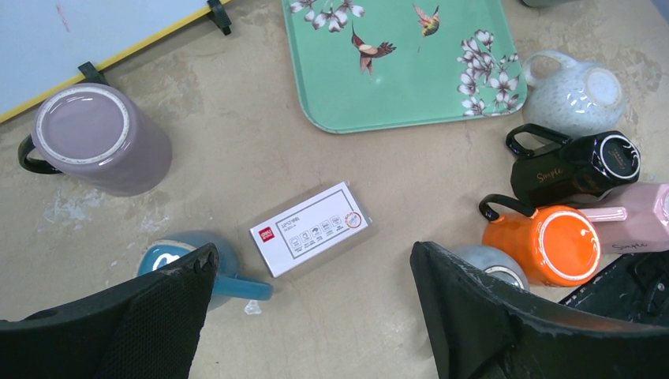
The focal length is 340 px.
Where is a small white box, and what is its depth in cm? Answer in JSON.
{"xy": [326, 219], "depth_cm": 35.2}
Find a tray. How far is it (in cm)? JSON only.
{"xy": [398, 67], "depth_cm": 44.1}
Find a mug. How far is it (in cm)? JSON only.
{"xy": [101, 144], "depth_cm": 28.3}
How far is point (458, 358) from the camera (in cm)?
11.1
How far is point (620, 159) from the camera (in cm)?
33.8
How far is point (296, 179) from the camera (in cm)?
39.2
